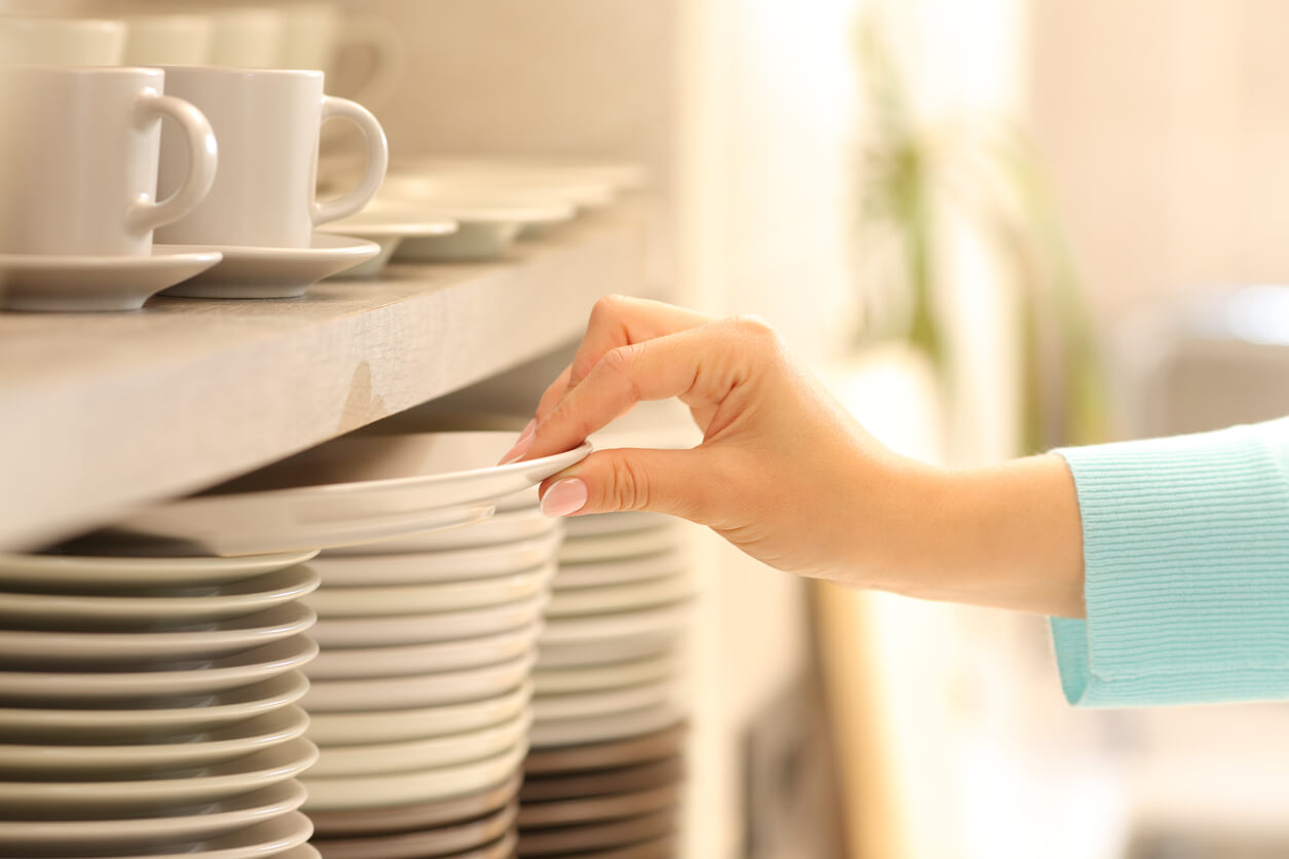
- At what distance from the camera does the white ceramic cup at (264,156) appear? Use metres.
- Roughly 0.932 meters from the viewpoint.
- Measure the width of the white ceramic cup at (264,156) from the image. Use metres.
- Roughly 0.074 meters.
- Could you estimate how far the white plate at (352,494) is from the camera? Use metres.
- 0.820 meters or so.
